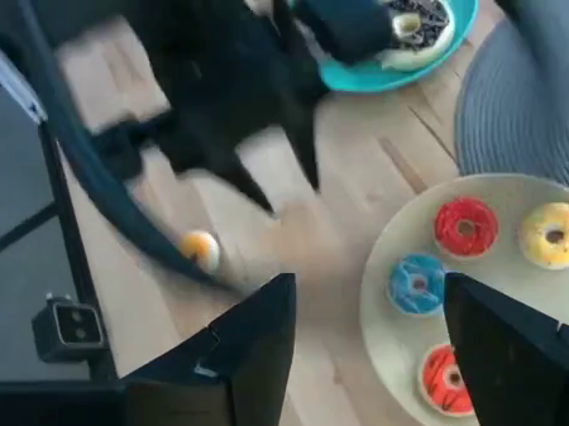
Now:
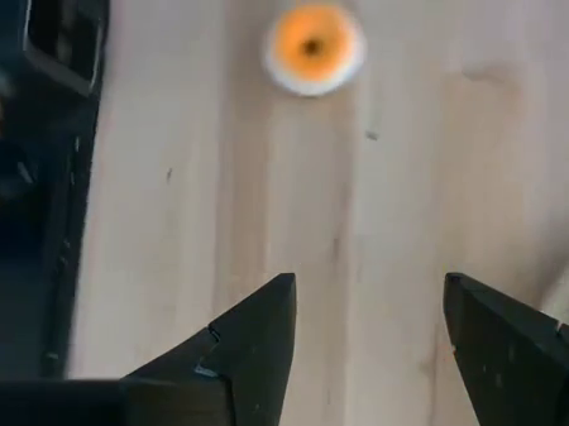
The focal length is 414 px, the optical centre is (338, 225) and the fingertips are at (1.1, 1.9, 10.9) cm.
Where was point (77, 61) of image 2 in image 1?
[90, 337]
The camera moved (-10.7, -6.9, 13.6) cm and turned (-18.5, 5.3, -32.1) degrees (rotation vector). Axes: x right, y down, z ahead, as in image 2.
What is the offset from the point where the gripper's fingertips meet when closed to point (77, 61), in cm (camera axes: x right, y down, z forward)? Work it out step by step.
Match in image 1: (90, 337)
Lens distortion: small, but the shift is too small to rely on once the turn is undone
Estimated depth ≈ 21.1 cm
Right of the camera ≈ -13.5 cm
Down from the camera ≈ -8.5 cm
From the fingertips = (right, down, depth) - fingertips = (-13.5, -8.5, 21.1) - (1.1, 1.9, 10.9) = (-14.6, -10.4, 10.2) cm
If I closed now, would that point be between the fingertips? no
